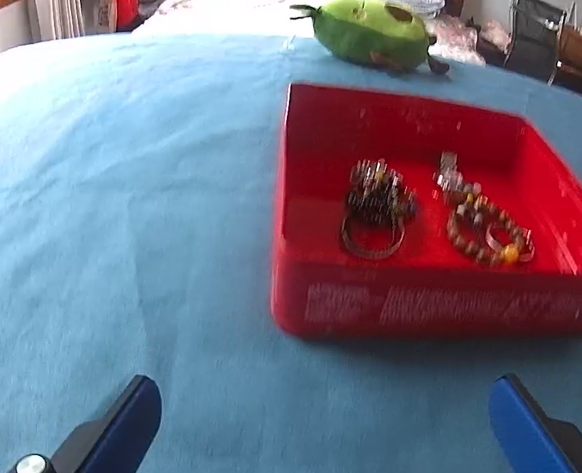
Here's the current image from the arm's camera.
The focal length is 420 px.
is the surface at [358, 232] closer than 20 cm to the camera No.
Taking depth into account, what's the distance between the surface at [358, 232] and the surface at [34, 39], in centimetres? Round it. 201
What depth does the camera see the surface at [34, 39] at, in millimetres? 1563
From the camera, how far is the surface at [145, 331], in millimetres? 247
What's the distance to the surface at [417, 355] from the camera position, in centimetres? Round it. 25
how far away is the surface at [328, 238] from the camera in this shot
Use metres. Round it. 0.32
